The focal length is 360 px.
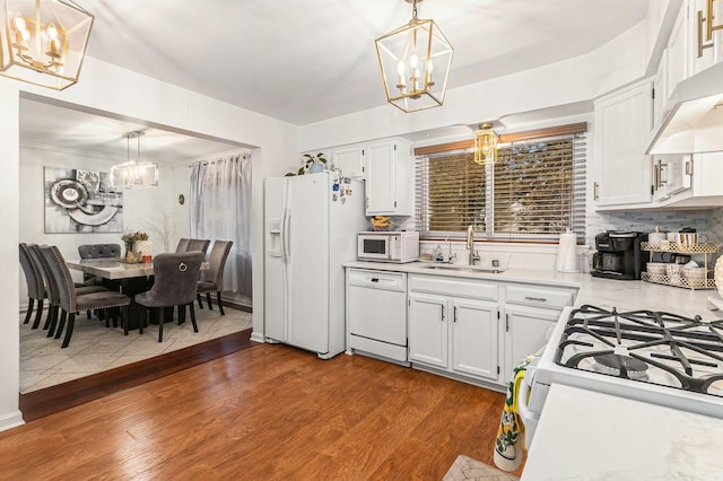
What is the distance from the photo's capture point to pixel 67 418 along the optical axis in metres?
2.35

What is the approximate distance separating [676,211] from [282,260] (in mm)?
3198

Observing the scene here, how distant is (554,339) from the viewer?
3.75ft

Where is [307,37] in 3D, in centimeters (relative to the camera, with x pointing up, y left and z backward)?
(132, 35, -236)

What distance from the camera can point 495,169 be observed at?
332cm

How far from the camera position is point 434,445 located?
2070 millimetres

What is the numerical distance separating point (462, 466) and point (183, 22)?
296cm

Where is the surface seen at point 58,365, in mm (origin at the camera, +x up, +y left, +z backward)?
(-1089, 2647, -3172)

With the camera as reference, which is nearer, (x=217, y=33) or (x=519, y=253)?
(x=217, y=33)

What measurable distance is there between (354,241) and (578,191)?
79.8 inches

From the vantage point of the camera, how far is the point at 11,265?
2.31 m

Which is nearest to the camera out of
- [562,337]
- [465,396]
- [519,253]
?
[562,337]

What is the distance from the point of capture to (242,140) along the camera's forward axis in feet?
12.1

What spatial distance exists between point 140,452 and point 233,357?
56.2 inches

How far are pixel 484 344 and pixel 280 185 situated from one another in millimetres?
2381

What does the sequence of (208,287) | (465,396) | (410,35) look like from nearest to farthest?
1. (410,35)
2. (465,396)
3. (208,287)

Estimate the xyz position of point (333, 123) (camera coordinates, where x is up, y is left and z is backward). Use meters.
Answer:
(1.29, 0.31, -4.02)

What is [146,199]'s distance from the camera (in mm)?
6445

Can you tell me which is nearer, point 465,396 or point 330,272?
point 465,396

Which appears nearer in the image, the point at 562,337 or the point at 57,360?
the point at 562,337

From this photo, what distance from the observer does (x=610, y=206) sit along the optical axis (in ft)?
8.02

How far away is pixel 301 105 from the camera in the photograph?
11.9 ft

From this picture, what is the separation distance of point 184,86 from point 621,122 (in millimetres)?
3354
